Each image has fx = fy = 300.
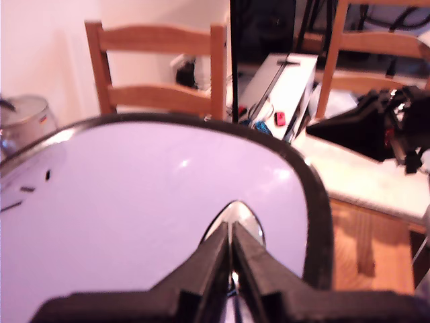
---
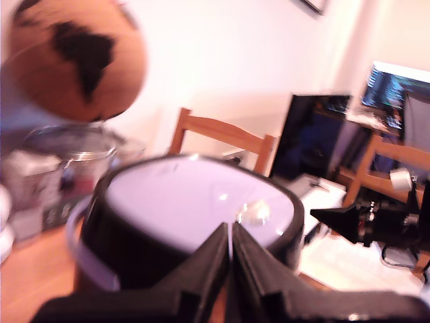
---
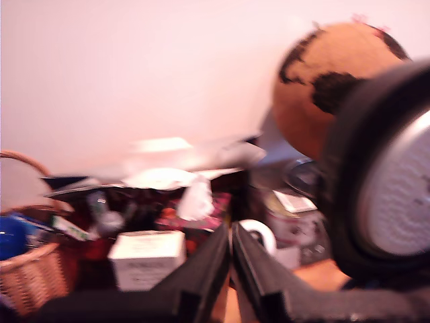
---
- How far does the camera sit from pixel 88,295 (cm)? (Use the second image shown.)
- 5.8 cm
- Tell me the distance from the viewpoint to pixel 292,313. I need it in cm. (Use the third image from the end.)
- 5.2 cm
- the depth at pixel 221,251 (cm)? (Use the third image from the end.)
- 10.3 cm
